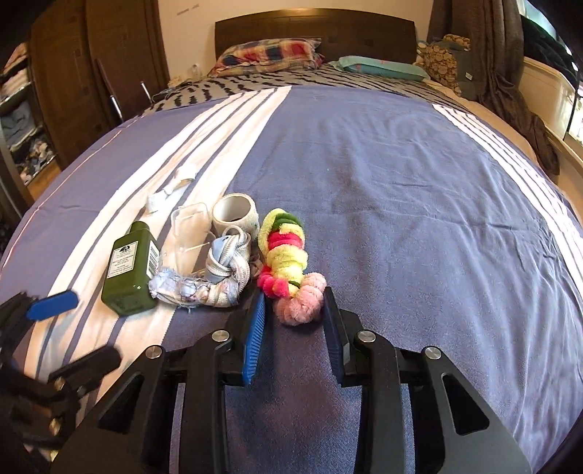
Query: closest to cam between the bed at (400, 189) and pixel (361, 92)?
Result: The bed at (400, 189)
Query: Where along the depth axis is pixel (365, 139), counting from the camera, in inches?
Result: 11.1 inches
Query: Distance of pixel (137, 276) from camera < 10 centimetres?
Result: Nope
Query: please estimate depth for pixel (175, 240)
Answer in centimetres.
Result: 17.2 centimetres
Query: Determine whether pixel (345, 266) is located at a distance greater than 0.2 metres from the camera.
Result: Nope
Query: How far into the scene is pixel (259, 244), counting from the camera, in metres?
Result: 0.143 metres
